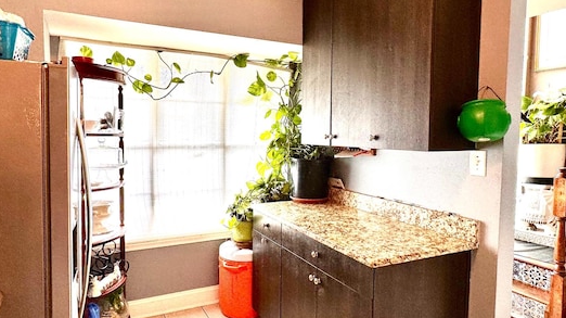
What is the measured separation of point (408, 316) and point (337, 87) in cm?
134

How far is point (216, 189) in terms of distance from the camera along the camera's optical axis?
10.1 ft

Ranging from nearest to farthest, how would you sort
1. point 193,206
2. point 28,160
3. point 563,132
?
point 28,160
point 193,206
point 563,132

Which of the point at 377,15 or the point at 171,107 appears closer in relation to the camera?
the point at 377,15

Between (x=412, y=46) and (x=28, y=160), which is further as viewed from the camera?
(x=412, y=46)

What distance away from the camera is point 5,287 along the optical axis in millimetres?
1005

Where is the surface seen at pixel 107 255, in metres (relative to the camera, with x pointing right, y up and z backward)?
(-1.22, -0.67, -2.46)

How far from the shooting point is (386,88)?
1.88 meters

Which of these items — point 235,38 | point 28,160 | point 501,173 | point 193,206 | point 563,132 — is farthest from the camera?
point 563,132

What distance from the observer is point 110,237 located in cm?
209

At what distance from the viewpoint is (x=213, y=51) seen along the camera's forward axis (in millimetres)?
2897

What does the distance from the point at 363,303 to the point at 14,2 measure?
229 cm

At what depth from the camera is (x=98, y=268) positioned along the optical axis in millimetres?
2245

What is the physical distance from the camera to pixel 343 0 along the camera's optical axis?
7.22 feet

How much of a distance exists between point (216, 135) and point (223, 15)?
1.01 meters

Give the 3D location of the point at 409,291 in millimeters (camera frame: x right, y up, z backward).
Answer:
(575, -604, -1655)

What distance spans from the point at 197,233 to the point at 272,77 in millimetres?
1444

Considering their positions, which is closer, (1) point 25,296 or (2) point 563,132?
(1) point 25,296

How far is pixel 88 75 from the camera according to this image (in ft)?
6.15

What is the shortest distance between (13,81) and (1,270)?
1.77 feet

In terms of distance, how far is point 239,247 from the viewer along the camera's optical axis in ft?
9.24

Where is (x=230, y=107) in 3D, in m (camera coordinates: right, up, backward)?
(-0.45, 0.44, -3.06)

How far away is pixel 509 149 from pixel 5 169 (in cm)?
196
